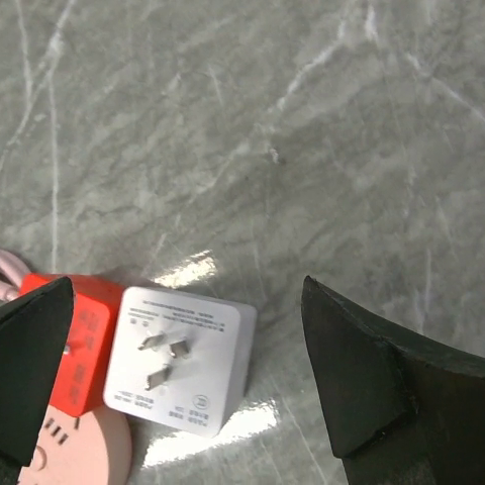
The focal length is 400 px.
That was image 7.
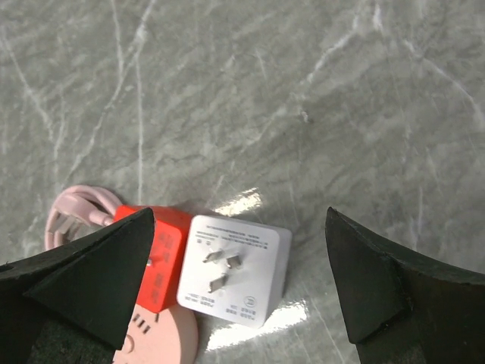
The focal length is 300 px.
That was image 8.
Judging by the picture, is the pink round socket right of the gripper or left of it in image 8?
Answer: left
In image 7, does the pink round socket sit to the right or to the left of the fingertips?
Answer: left
